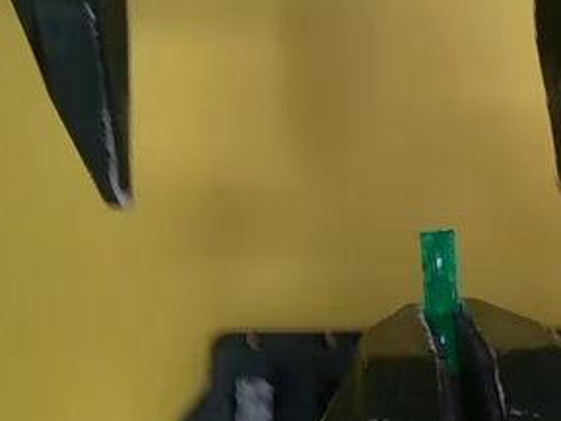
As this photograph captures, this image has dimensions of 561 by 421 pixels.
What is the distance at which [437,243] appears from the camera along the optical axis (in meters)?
0.098

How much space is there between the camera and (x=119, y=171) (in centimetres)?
12.2

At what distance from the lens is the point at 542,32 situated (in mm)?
130

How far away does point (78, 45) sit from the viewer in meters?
0.115

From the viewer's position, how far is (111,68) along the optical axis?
0.118 meters

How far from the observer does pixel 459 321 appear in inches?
3.40

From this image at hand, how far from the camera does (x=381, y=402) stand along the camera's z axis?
6.8 cm

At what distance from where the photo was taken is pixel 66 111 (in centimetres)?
11.7

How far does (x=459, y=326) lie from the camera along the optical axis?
8.5 cm
